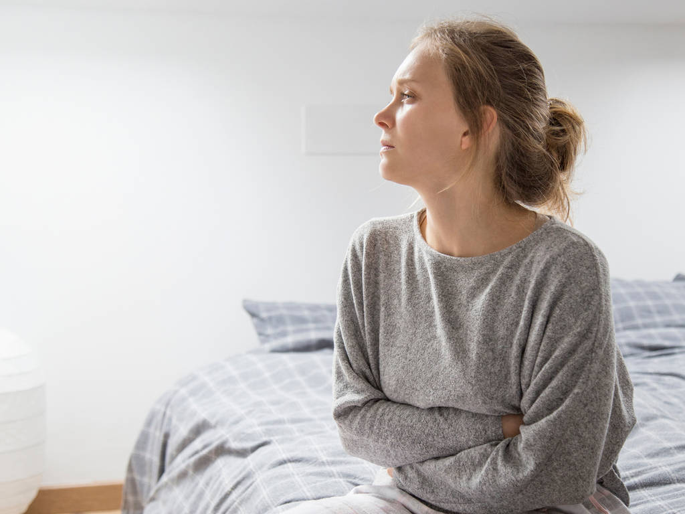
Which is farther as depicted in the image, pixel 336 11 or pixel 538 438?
pixel 336 11

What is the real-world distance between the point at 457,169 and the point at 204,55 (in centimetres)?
192

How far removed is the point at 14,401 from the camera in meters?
2.30

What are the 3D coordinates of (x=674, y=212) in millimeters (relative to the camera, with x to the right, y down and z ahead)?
(1497, -200, 3236)

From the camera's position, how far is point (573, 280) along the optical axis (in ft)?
3.44

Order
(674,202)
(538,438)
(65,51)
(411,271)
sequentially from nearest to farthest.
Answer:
(538,438) < (411,271) < (65,51) < (674,202)

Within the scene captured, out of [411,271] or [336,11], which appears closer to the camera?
[411,271]

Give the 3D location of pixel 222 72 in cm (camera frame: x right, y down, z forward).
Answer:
(-48, -73, 286)

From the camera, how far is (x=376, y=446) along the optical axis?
3.89 feet

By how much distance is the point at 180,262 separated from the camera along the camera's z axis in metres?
2.87

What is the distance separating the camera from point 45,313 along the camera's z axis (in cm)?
276

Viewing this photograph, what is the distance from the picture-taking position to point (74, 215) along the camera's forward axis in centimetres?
276

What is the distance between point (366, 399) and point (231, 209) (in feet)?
5.95

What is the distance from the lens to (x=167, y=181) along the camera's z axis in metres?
2.84

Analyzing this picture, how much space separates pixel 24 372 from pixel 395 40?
190 cm

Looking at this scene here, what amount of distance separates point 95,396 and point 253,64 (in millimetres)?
1459

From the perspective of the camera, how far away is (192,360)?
2910 mm

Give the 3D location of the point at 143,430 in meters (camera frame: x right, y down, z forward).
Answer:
(-0.67, 0.58, 2.41)

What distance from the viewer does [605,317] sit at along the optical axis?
1032 millimetres

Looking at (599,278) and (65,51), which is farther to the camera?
(65,51)

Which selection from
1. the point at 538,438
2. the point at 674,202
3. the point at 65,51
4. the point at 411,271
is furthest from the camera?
the point at 674,202

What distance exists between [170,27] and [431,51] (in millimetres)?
1891

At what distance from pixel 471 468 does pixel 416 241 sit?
398 mm
